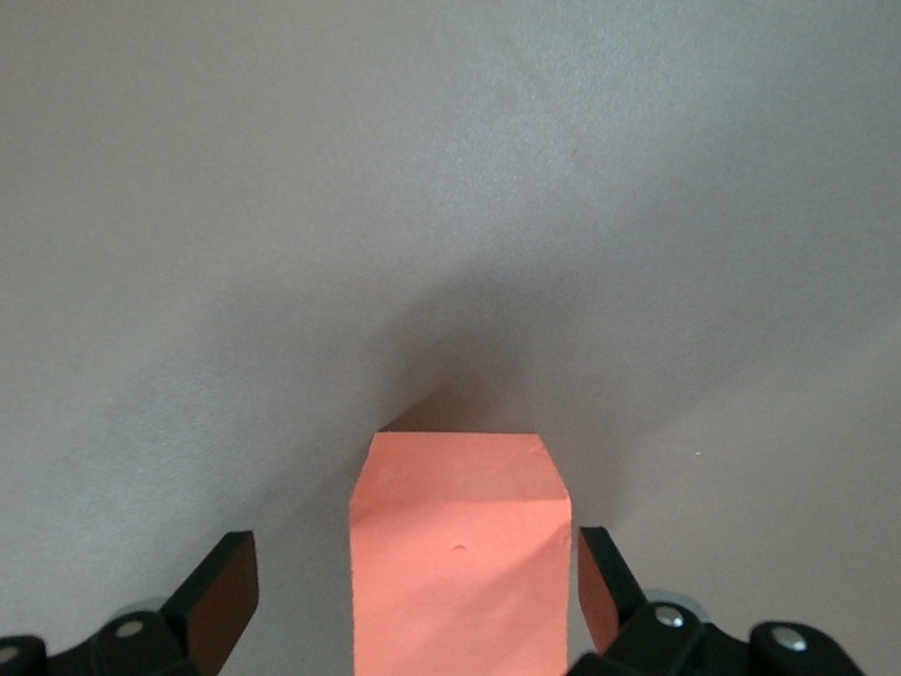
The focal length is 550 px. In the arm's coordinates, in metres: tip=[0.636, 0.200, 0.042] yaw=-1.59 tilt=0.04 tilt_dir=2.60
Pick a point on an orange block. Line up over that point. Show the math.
Orange block: pixel (461, 517)
Where the gripper would land: (417, 538)
Offset right in the picture ≈ 0.013 m
Offset up in the picture ≈ 0.011 m
Picture right, in the arm's axes = (cos(yaw), sin(yaw)) = (cos(-1.59), sin(-1.59)) = (-0.019, -1.000)
Picture up, in the arm's axes = (-sin(yaw), cos(yaw)) = (1.000, -0.019)
Move = offset right × picture right + offset up × picture up = 0.013 × (-0.019, -1.000) + 0.011 × (1.000, -0.019) = (0.011, -0.013) m
Goal = tip + move = (0.636, 0.200) + (0.011, -0.013) = (0.647, 0.187) m
Length of the move = √(0.011² + (-0.013)²) = 0.017 m
Lined up before the move (within 0.02 m)? 0.017 < 0.02, so yes
